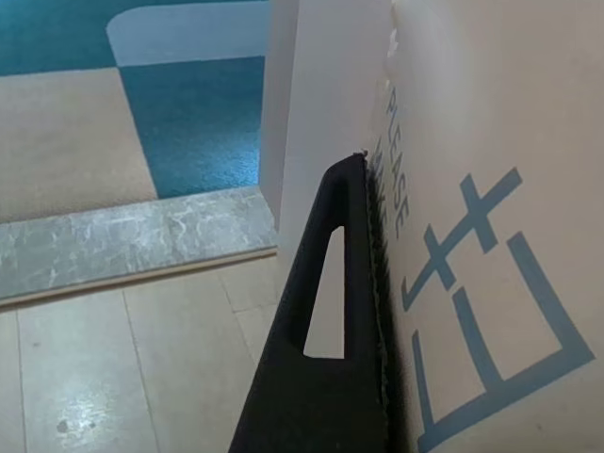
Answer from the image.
Q: Is pixel (166,136) or is pixel (86,237) the farther one from the camera?
A: pixel (166,136)
Q: Report the depth value at pixel (231,216). Give it in feet. No need to be exact. Digits only.
A: 5
Q: Need depth of pixel (271,287) from the camera. Give it in feet. No need to be exact. Digits only.
A: 4
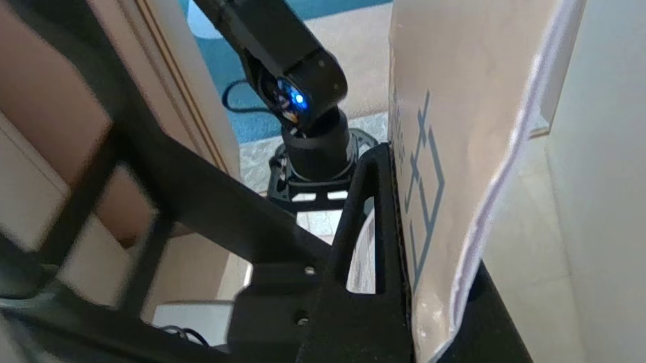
Q: Is pixel (185,133) or is pixel (345,151) the farther one from the camera?
A: pixel (185,133)
Q: Report the depth value at pixel (265,137). Give it in feet. No need to be exact. Digits only.
A: 5
Q: Need depth of pixel (129,228) from the camera. Give it in feet. No need to be exact. Digits only.
A: 4
